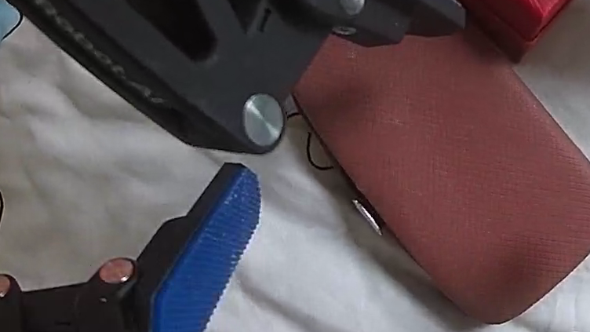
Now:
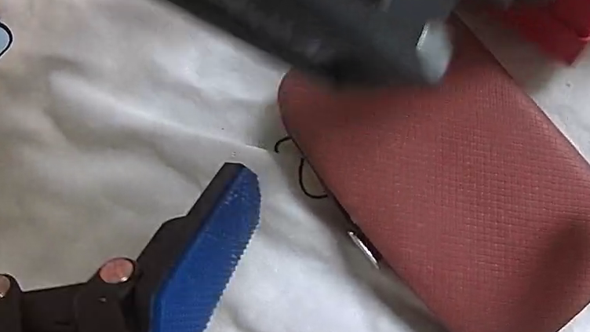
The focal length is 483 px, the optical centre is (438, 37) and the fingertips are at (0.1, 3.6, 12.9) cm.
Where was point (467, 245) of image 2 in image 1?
[462, 215]
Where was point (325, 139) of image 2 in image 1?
[332, 113]
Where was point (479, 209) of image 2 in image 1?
[472, 181]
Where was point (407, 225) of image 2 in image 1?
[407, 195]
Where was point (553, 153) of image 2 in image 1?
[539, 130]
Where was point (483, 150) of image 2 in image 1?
[476, 126]
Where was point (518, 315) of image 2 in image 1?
[507, 282]
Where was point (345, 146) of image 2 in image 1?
[350, 120]
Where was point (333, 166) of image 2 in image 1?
[339, 138]
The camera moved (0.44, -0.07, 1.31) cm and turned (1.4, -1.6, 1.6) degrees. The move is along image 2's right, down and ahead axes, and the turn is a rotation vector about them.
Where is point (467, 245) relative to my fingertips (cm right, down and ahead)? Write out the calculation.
In image 1: (462, 215)
Lens distortion: too large to triangulate
Estimated depth ≈ 11.9 cm
Right of the camera ≈ 0.8 cm
Down from the camera ≈ 5.5 cm
From the fingertips = (right, down, depth) - fingertips = (0.8, 5.5, 11.9) - (0.1, 3.6, 12.9) = (0.7, 1.9, -1.0) cm
Would closing now pinch that exact spot? maybe
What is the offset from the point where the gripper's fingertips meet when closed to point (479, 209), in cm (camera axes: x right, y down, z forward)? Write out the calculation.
In image 1: (472, 181)
Lens distortion: too large to triangulate
Estimated depth ≈ 12.3 cm
Right of the camera ≈ 1.1 cm
Down from the camera ≈ 4.6 cm
From the fingertips = (right, down, depth) - fingertips = (1.1, 4.6, 12.3) - (0.1, 3.6, 12.9) = (1.0, 1.0, -0.6) cm
Would closing now pinch that exact spot? yes
